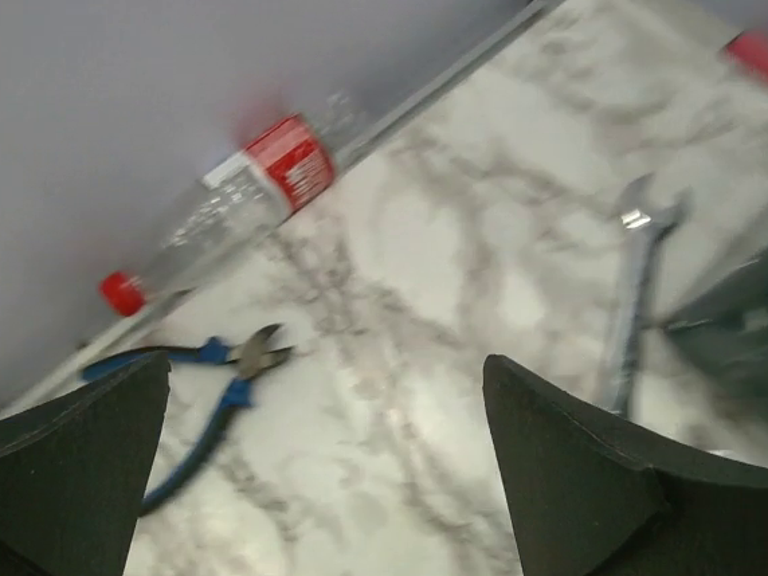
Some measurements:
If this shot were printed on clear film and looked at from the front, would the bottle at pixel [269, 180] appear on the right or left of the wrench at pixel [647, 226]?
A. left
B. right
A
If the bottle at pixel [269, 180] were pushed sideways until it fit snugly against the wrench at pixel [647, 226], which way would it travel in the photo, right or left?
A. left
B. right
B
